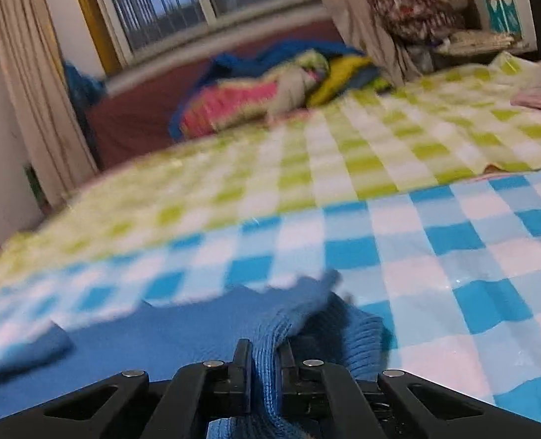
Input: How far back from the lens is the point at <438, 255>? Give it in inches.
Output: Roughly 13.0 in
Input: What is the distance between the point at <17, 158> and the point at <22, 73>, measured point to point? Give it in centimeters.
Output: Roughly 56.7 cm
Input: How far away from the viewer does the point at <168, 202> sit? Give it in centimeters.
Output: Roughly 68.3 cm
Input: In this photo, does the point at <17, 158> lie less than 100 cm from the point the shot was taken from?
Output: Nope
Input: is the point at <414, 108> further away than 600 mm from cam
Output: Yep
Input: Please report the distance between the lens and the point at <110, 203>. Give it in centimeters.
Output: Roughly 90.2 cm
